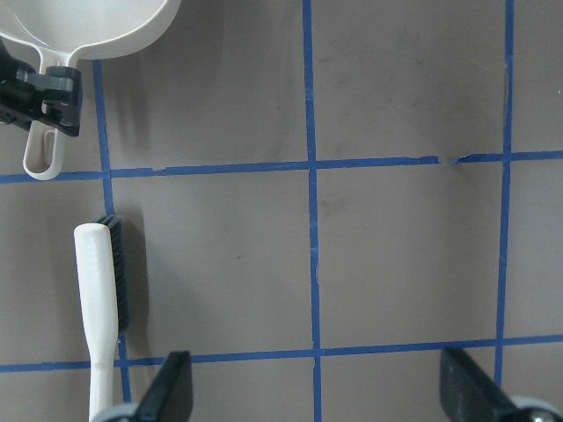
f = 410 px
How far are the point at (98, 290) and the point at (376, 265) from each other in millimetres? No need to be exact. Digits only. 323
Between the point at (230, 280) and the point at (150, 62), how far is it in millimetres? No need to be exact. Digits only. 273
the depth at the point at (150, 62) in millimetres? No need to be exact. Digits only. 464
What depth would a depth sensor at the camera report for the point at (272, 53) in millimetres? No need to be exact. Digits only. 467
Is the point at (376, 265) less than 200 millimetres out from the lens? no
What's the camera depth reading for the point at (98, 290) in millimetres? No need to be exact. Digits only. 442
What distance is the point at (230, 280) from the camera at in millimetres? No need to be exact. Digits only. 503
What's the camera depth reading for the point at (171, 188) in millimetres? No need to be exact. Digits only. 485
